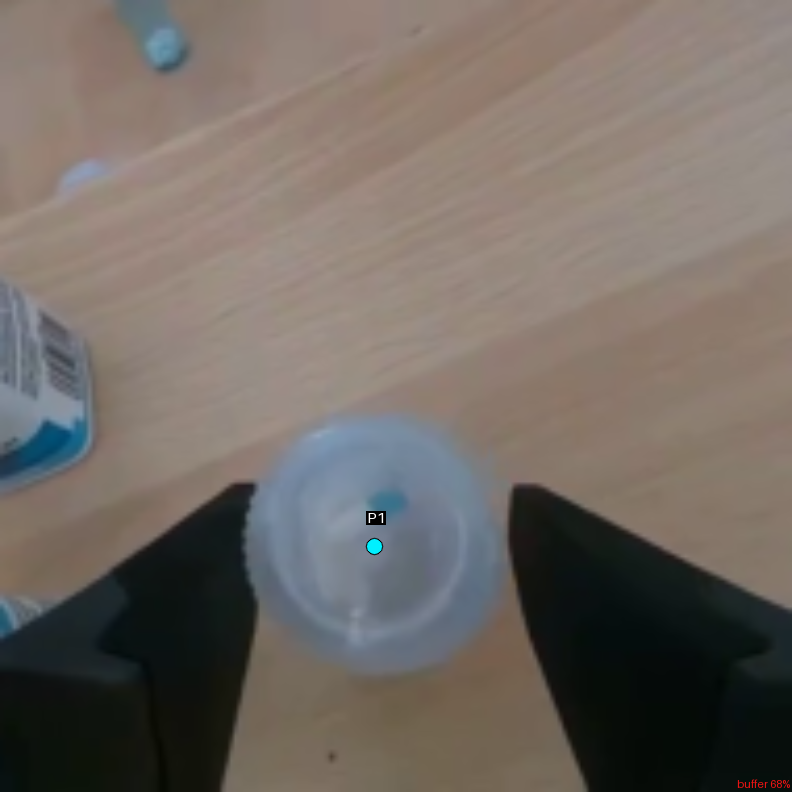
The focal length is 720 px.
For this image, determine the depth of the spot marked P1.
About 9.0 cm
